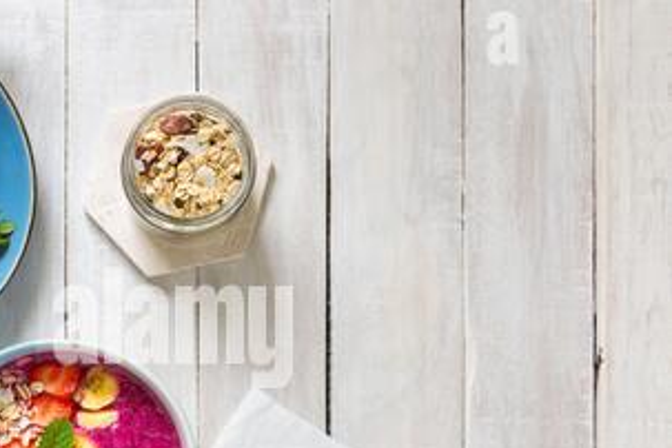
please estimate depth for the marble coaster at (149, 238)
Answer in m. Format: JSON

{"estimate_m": 0.982}

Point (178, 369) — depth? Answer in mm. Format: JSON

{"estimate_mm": 1003}

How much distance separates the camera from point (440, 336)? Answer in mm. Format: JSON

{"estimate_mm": 1011}

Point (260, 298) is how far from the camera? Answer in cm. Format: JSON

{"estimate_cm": 100.2}

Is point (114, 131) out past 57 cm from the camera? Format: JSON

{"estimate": true}

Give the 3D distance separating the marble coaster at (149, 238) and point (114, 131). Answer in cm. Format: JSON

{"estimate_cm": 6.3}

